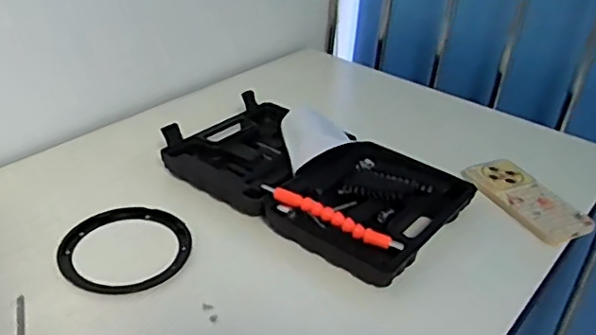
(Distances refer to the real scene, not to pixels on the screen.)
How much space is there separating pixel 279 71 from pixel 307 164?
51.2cm

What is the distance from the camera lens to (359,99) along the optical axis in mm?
1220

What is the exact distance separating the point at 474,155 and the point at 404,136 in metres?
0.16

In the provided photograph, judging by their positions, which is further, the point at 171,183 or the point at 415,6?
the point at 415,6

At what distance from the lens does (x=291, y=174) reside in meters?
0.74

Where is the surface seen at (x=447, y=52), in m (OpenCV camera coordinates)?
(0.308, -0.236, 1.203)

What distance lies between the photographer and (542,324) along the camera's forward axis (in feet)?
4.29

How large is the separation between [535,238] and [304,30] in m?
0.75

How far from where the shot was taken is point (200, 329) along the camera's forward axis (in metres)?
0.53

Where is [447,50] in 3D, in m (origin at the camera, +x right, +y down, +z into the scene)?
(0.308, -0.240, 1.201)

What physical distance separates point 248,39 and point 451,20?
1.477ft

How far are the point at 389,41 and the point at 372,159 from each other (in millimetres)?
539

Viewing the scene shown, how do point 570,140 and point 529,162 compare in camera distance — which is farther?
point 529,162

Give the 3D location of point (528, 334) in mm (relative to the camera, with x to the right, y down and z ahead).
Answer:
(533, 386, 1353)

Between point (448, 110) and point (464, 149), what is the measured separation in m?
0.10

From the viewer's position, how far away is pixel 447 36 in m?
1.19

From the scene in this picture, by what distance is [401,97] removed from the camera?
1130 mm

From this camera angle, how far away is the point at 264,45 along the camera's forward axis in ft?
4.36

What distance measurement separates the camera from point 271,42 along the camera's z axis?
4.300ft

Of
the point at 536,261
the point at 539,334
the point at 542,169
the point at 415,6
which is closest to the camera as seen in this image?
the point at 536,261

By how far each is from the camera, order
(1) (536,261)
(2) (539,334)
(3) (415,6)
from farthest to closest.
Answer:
(2) (539,334), (3) (415,6), (1) (536,261)

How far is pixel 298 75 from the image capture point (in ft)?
3.99
